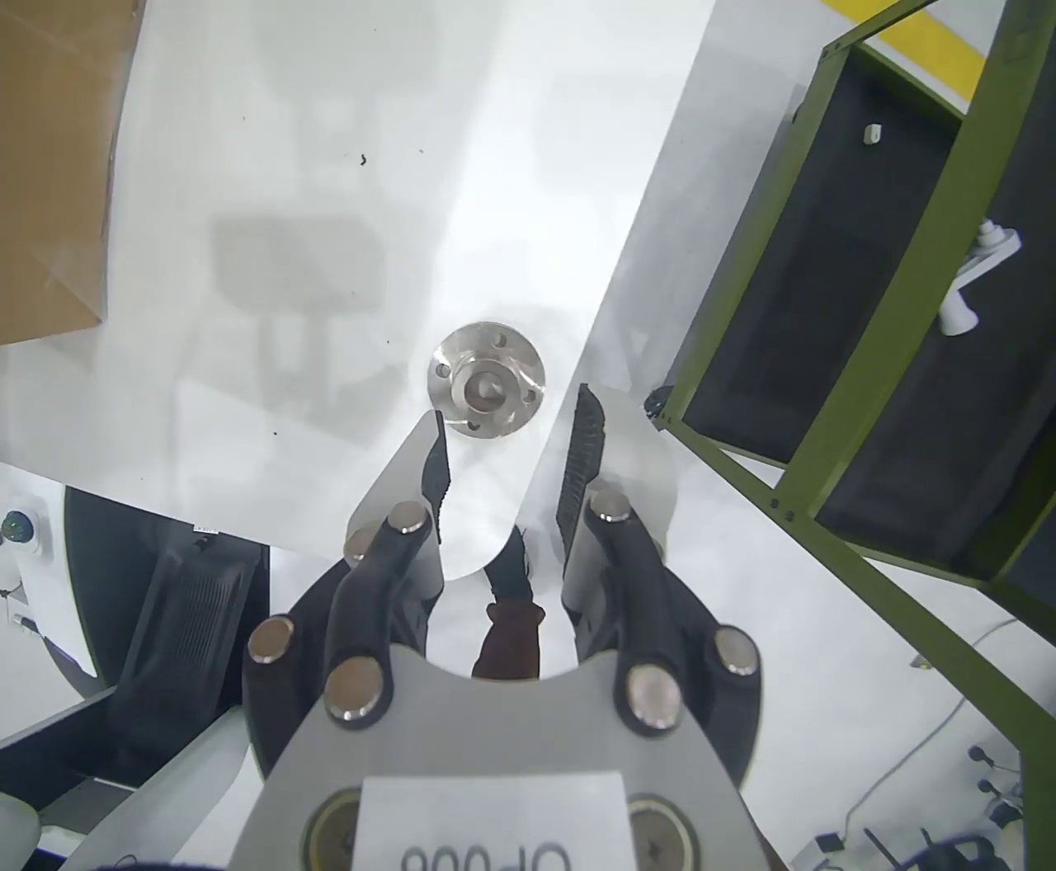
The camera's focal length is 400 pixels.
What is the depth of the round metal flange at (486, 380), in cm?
19.0
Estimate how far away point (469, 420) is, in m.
0.18
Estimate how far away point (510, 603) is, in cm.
86.1
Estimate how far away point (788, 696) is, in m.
1.15
